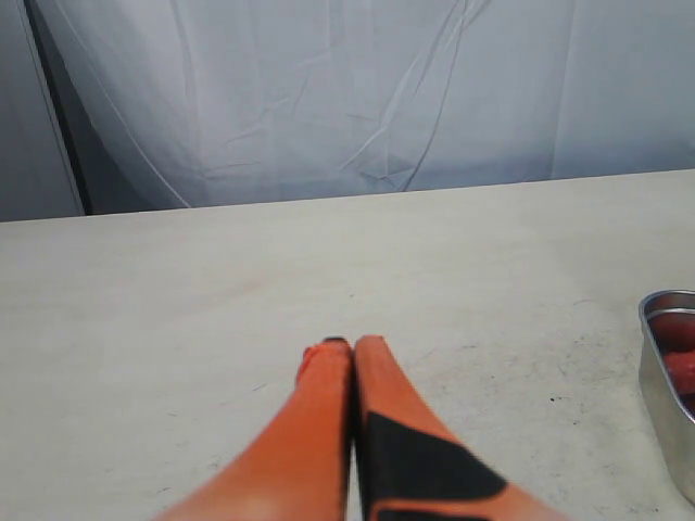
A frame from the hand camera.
Of the surface at <400, 479> and the surface at <359, 238>, which sits deeper in the scene? -> The surface at <359, 238>
What depth would a depth sensor at the camera report for the surface at <558, 39>? -> Roughly 700 millimeters
The surface at <538, 354>: more than 700 millimeters from the lens or not? -> No
How far away does the surface at <680, 353> sit from the point where this was shot? -> Roughly 390 millimeters
What's the depth of the surface at <383, 110> in this frame? -> Roughly 717 millimeters
From this vantage point, how far off is the surface at <247, 33>? -> Roughly 648 millimeters
Between the surface at <400, 479> and the surface at <383, 110>, what's the distance? -> Roughly 682 millimeters
In three-dimensional space, how far apart are the surface at <538, 354> and the surface at <247, 33>? -> Roughly 489 millimeters
